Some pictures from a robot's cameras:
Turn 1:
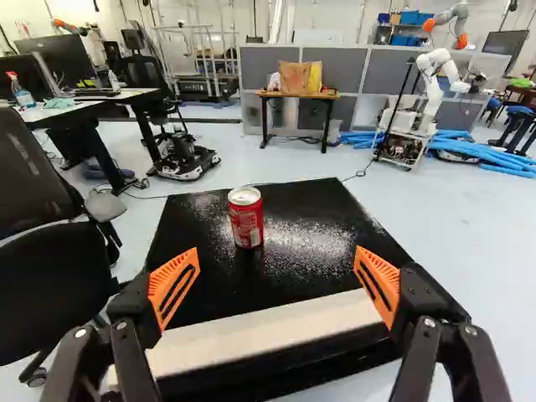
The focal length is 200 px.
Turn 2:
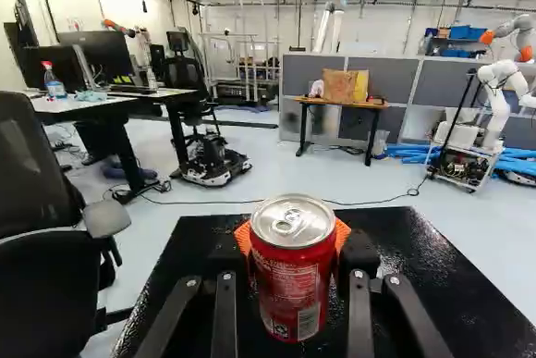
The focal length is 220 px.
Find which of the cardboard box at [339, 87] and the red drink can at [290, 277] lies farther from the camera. The cardboard box.
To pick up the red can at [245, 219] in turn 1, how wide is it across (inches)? 2.1 in.
